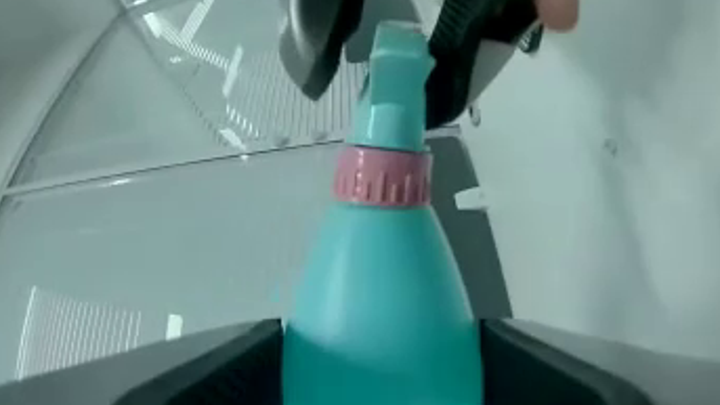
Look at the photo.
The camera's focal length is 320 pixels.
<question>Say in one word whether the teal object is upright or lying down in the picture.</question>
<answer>Upright</answer>
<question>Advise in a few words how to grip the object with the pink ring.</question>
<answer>Grip its body gently, avoiding the trigger.</answer>
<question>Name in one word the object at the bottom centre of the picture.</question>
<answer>Bottle</answer>
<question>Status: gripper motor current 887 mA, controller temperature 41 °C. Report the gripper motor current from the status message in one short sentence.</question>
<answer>The gripper motor current is 887 mA.</answer>
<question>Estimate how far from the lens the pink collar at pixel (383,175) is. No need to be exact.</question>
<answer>Maybe 0.08 m.</answer>
